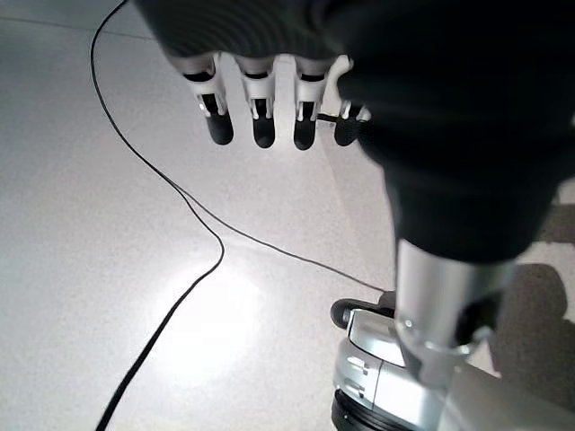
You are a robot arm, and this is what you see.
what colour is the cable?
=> The cable is black.
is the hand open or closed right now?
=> The hand looks open, with its fingers extended and nothing held.
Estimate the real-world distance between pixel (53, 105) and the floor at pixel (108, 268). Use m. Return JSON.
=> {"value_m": 0.577}
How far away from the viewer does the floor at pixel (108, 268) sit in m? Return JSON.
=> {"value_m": 0.663}
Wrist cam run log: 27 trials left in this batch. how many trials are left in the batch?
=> 27 trials
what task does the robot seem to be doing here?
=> No clear task is visible; the hand is just hovering over a pale surface with a cable on it.
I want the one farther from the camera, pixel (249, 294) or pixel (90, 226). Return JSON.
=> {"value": "pixel (90, 226)"}
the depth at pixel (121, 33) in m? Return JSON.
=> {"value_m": 0.880}
